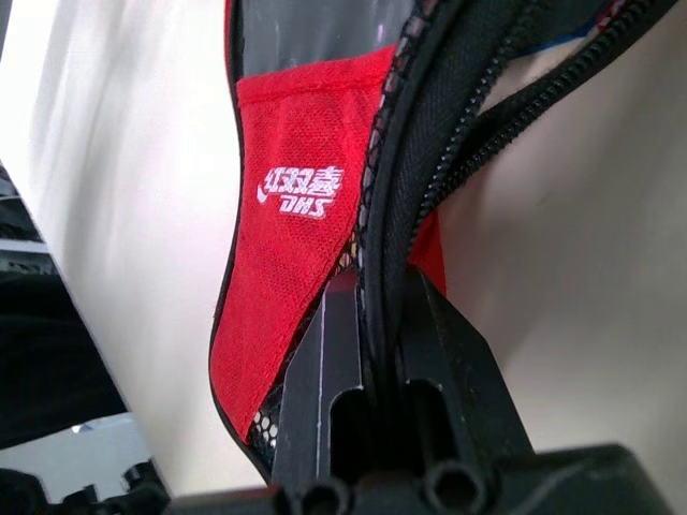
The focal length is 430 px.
Between the red logo panel at x=290, y=216 and pixel x=647, y=239, the one that lies farther from the camera is the red logo panel at x=290, y=216.
The camera's distance to pixel x=265, y=111 comes out to 6.0in.
For pixel x=53, y=204 versus pixel x=456, y=100, the deeper object is pixel x=53, y=204.
Relative to the camera, pixel x=428, y=358 sits at a depth of 2.4in.
The estimated distance from the red logo panel at x=290, y=216 to pixel x=601, y=488 is 4.1in.
Pixel x=53, y=204 and pixel x=647, y=239 sit about 15.5in from each other.
Between pixel x=601, y=488 and pixel x=122, y=311, the one lying at greater depth is pixel x=122, y=311.
The vector from pixel x=265, y=111 to pixel x=428, y=358 has a length of 4.7in.
